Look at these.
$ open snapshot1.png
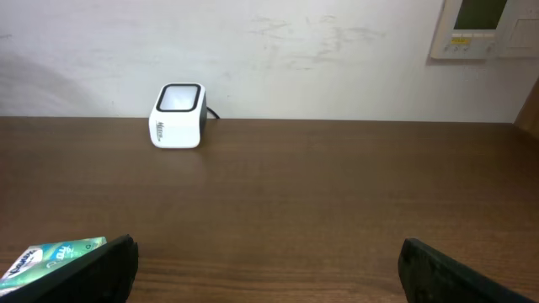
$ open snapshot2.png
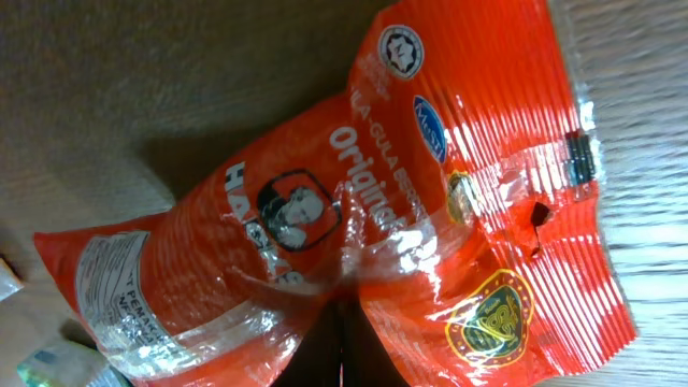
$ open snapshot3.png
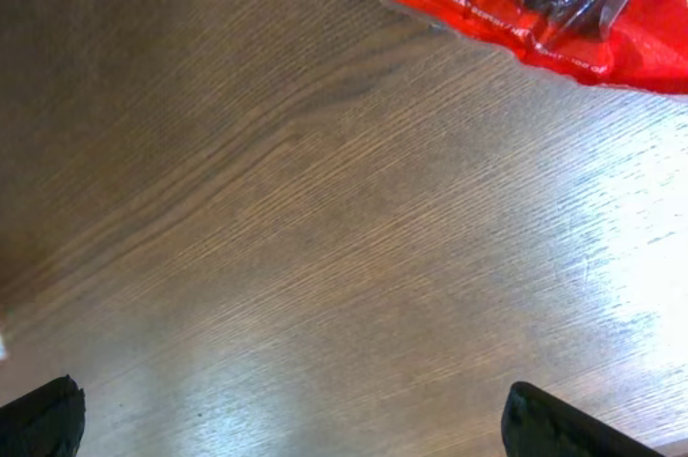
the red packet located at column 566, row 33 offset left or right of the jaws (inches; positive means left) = -3.6
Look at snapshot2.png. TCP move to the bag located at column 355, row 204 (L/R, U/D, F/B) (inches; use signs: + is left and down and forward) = -0.1, -1.4, 0.0
